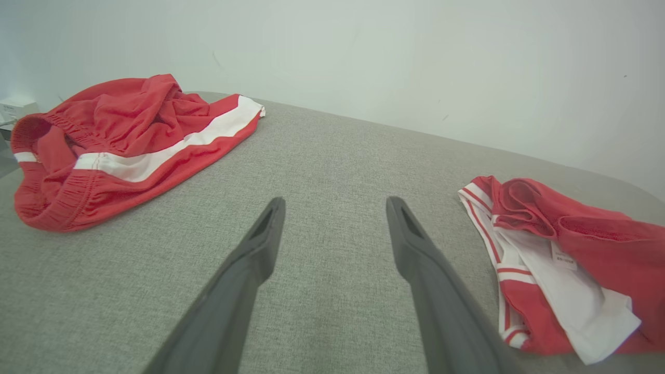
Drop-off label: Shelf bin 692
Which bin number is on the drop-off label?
The drop-off label says bin 692.
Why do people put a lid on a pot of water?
A lid traps heat so the water boils faster.
If I drew a straight line from the small white label at (563, 257) to the spot at (459, 291), how long would it be in meters? Answer in a sentence.
The distance separating the small white label at (563, 257) and the spot at (459, 291) is roughly 0.253 m.
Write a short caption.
A gripper reaches over a grey fabric surface with crumpled clothing on either side.
What's the camera depth reading for the small white label at (563, 257) in meters? Answer in a sentence.
The distance from the camera to the small white label at (563, 257) is 0.233 m.
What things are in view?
Two red and white garments, a grey surface, a pale wall, gripper fingers
farther from camera: the spot at (592, 123) or the spot at (346, 167)? Answer in a sentence.
Of the spot at (592, 123) and the spot at (346, 167), the more distant from the viewpoint is the spot at (592, 123).
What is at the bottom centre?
Two dark gripper fingers
